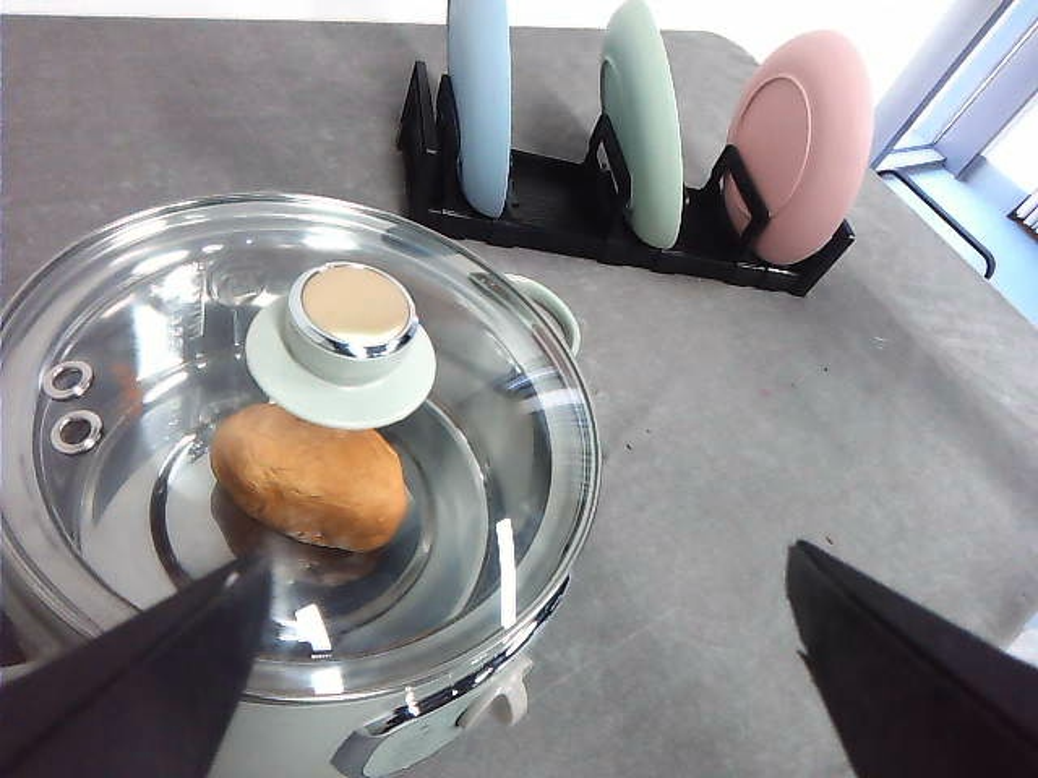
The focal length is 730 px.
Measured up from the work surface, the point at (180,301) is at 11 centimeters.
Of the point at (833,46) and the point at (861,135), the point at (833,46) is higher.
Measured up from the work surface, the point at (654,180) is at 10 centimeters.
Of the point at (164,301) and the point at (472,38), the point at (164,301) is lower.
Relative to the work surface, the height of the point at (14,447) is 14 centimeters.
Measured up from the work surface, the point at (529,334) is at 13 centimeters.
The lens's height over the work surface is 39 centimeters.
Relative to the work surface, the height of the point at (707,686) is 0 centimeters.
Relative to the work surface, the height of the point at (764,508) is 0 centimeters.
